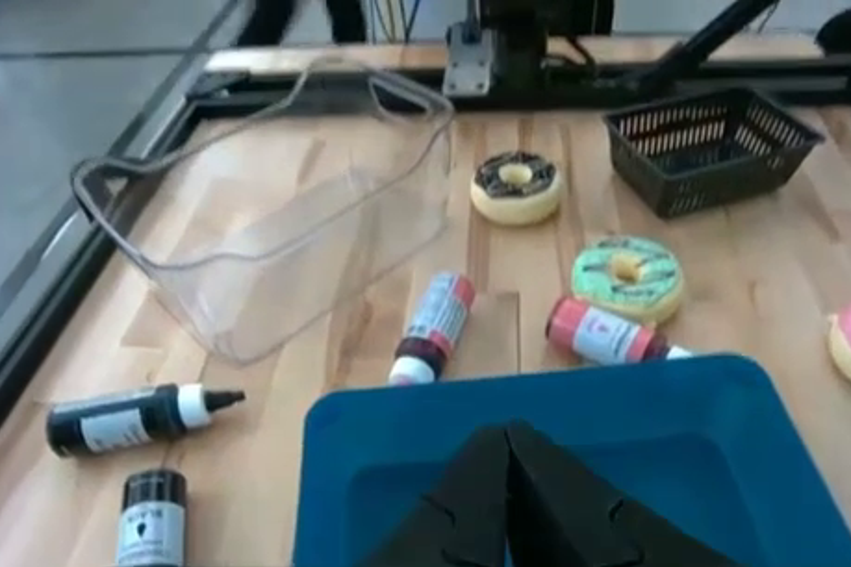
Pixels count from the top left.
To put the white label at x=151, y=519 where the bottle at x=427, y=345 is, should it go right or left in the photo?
Right
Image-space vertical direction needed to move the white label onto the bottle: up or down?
Up
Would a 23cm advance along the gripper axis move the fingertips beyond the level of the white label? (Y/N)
Y
